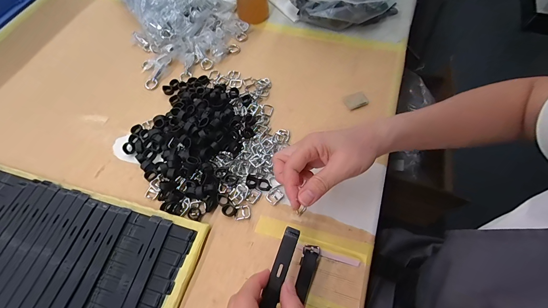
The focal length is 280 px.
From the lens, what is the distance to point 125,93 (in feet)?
1.67

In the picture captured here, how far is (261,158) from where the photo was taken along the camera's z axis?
0.42 meters

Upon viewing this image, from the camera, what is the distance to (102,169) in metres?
0.43

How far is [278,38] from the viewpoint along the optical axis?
56.0cm

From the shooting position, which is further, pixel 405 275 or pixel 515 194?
pixel 515 194

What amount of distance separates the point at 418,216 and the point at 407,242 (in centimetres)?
61.2

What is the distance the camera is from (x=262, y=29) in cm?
57.5

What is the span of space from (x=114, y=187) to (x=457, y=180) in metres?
0.93

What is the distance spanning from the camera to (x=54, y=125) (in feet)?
1.55

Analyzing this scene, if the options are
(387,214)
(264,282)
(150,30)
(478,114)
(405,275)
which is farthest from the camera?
(387,214)

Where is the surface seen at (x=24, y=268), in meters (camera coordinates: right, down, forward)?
(-0.310, 0.143, 0.352)

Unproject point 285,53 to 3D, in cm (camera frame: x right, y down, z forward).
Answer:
(2.2, -19.1, 53.5)

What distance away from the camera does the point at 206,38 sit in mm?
540

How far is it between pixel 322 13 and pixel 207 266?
47.6 centimetres

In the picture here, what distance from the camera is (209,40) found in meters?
0.54

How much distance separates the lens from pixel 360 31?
21.98 inches

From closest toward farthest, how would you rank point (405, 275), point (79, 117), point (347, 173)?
point (347, 173) → point (405, 275) → point (79, 117)

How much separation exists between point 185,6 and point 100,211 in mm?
412

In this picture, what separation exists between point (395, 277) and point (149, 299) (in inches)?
12.45

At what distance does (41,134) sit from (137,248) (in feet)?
0.91

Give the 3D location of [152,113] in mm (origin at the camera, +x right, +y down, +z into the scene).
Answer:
(-206, -69, 479)

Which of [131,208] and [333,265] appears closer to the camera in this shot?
[333,265]

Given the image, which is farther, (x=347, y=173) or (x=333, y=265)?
(x=333, y=265)
